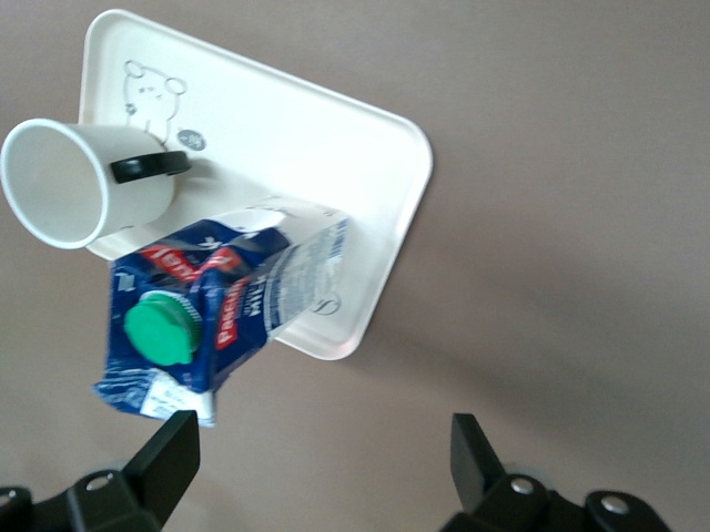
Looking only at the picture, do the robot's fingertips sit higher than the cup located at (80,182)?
No.
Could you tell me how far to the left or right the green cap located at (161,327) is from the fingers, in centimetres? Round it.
Close to 7 cm left.
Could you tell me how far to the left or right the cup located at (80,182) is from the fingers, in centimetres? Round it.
Close to 23 cm left.
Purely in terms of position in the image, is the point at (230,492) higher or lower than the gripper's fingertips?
The point at (230,492) is lower in the image.
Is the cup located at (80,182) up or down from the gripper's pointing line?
Move up.
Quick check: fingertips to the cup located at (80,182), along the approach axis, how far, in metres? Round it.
Something like 0.23 m.
